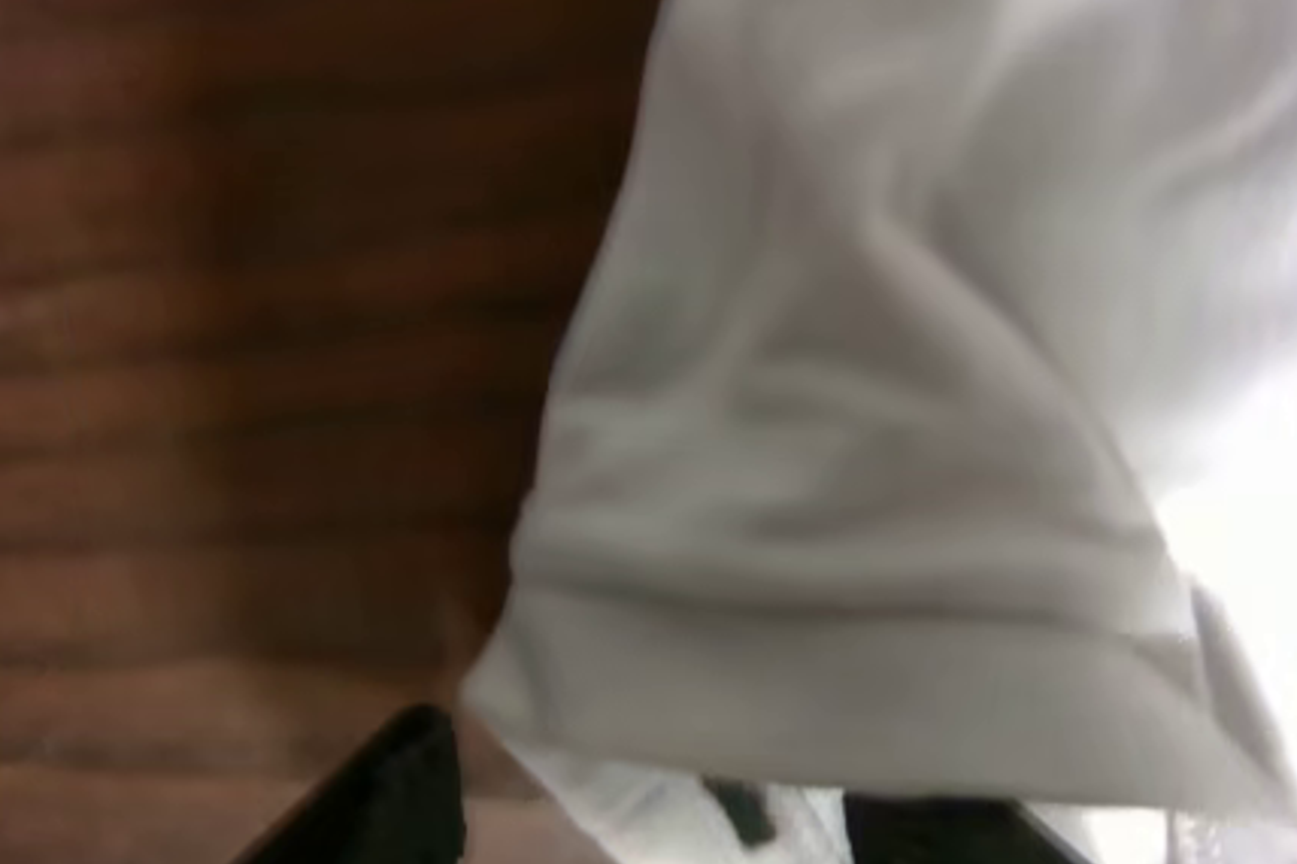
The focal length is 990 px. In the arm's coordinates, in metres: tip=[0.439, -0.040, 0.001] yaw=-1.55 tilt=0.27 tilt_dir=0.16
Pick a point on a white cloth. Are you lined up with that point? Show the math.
White cloth: at (1101, 307)
Where the gripper would land: (644, 753)
Gap right in the image ≈ 0.039 m
Gap up in the image ≈ 0.044 m
Image right, in the arm's axes = (cos(yaw), sin(yaw)) = (cos(-1.55), sin(-1.55)) = (0.021, -1.000)
Image up, in the arm's axes = (-sin(yaw), cos(yaw)) = (1.000, 0.021)
Move = gap right × image right + gap up × image up = 0.039 × (0.021, -1.000) + 0.044 × (1.000, 0.021) = (0.045, -0.038) m
Goal = tip + move = (0.439, -0.040) + (0.045, -0.038) = (0.484, -0.078) m
Length of the move = √(0.045² + (-0.038)²) = 0.059 m
Lined up (within 0.02 m)? 0.059 ≥ 0.02, so no
